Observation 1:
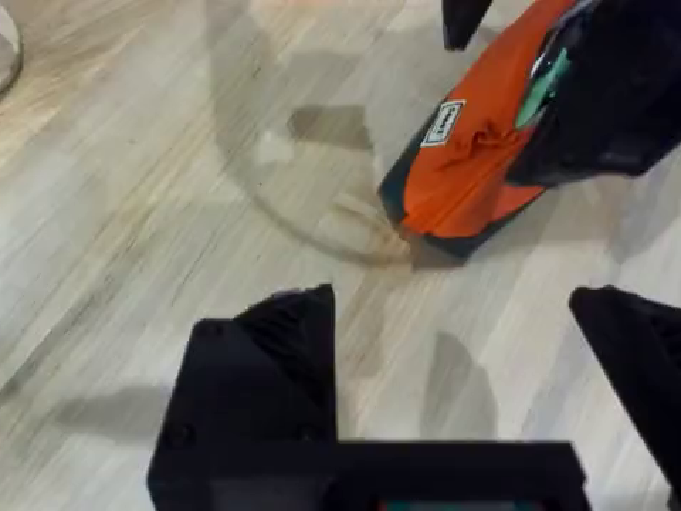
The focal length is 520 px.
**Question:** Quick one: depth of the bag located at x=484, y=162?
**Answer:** The bag located at x=484, y=162 sits 0.298 metres from the camera.

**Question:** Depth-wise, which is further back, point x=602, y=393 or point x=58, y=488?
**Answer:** Comparing how far point x=602, y=393 and point x=58, y=488 are from the camera, the farther is point x=602, y=393.

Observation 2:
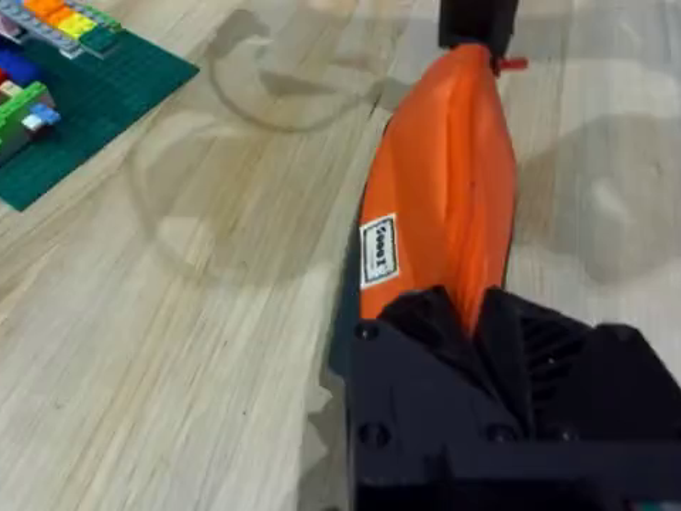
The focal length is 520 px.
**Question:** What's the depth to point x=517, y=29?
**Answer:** From where the picture was taken, point x=517, y=29 is about 0.451 metres away.

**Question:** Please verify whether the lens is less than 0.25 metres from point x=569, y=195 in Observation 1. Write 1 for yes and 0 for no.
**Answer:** 0

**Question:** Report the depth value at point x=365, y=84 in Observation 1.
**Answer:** The distance from the camera to point x=365, y=84 in Observation 1 is 0.387 metres.

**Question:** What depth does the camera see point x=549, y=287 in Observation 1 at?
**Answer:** Looking through the camera, point x=549, y=287 in Observation 1 is about 0.365 metres away.

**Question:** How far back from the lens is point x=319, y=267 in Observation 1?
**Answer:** Point x=319, y=267 in Observation 1 lies at roughly 0.339 metres from the camera.

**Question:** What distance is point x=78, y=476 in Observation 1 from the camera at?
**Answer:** Measured from the camera, point x=78, y=476 in Observation 1 is 0.280 metres away.

